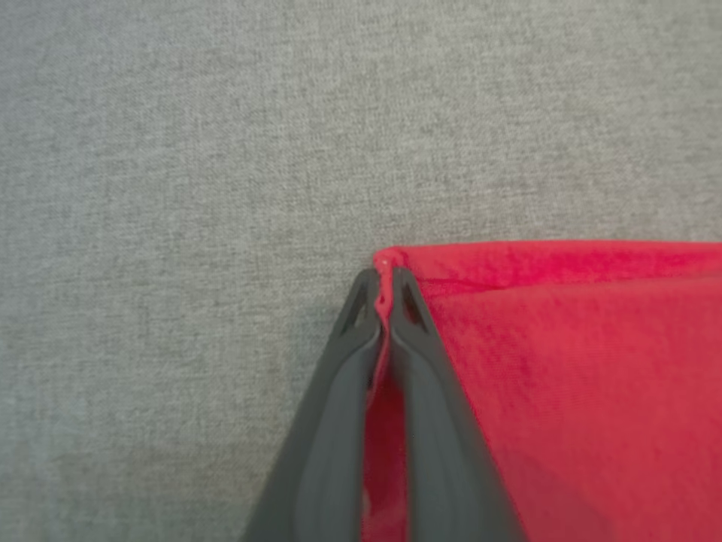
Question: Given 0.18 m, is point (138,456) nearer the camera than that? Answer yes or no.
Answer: yes

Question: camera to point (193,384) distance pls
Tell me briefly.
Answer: Roughly 0.099 m.

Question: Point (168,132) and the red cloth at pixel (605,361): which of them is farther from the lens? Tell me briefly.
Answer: The farther one is point (168,132).

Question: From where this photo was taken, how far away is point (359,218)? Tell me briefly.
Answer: I'd estimate 0.101 m.

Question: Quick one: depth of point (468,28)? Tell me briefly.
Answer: That's 0.107 m.

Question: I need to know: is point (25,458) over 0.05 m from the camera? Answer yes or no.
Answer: yes

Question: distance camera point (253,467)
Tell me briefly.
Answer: 0.095 m or so.

